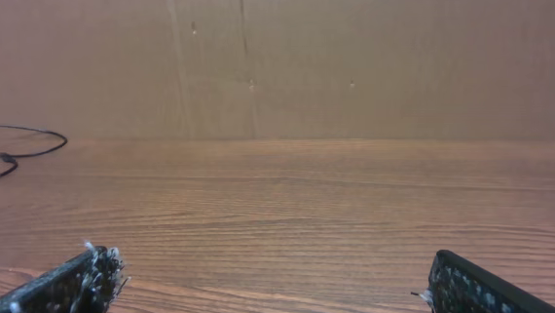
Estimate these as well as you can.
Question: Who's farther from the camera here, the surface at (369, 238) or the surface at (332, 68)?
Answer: surface at (332, 68)

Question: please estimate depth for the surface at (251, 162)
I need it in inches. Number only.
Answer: 22.4

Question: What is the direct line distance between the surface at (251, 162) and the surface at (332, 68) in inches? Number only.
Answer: 8.8

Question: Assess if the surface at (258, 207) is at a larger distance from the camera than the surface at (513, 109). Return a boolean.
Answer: False

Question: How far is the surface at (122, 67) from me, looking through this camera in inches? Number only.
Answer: 25.5

